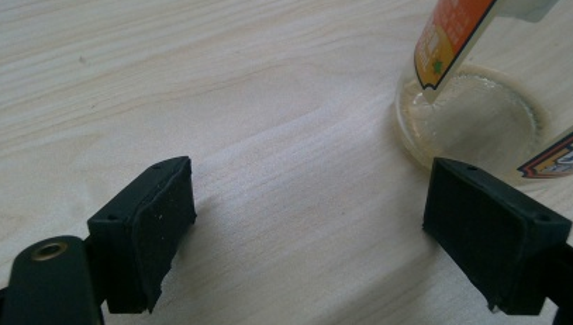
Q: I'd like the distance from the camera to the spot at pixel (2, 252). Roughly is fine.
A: 10 cm.
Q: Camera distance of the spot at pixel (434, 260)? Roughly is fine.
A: 10 cm.
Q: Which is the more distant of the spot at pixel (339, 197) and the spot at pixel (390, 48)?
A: The spot at pixel (390, 48).
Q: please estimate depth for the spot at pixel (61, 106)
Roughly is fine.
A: 13 cm.
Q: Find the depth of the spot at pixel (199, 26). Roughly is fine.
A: 15 cm.
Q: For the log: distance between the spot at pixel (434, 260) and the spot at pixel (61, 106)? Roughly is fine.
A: 15 cm.
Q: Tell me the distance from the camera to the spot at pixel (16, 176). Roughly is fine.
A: 11 cm.
